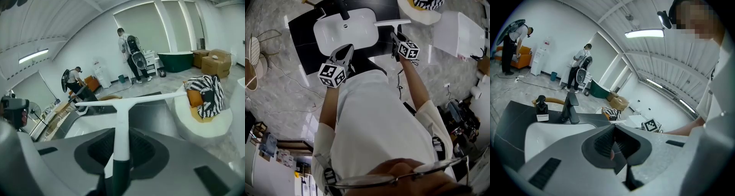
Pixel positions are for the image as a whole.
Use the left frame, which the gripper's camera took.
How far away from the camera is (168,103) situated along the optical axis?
1.100 m

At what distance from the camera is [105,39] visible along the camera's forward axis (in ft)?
6.437

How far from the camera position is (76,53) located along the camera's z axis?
2.321m

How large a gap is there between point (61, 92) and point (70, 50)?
2.692 meters

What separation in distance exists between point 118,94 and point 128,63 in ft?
3.115

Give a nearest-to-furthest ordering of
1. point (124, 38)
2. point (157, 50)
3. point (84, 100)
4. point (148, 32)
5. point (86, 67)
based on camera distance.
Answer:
1. point (84, 100)
2. point (124, 38)
3. point (148, 32)
4. point (157, 50)
5. point (86, 67)

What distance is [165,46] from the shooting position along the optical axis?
1.853 m

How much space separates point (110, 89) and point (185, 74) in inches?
100.15

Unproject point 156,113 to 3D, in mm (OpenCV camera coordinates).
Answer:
(141, 65, 271)

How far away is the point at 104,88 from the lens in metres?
2.893

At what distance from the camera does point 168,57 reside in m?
1.560

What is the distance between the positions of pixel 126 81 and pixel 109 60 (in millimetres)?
1032

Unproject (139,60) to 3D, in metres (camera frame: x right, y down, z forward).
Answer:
(0.414, -0.912, 1.512)

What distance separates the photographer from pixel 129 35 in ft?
4.086

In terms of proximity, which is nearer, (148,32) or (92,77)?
(148,32)

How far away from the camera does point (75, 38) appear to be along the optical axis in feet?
6.238

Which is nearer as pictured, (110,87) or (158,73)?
(158,73)
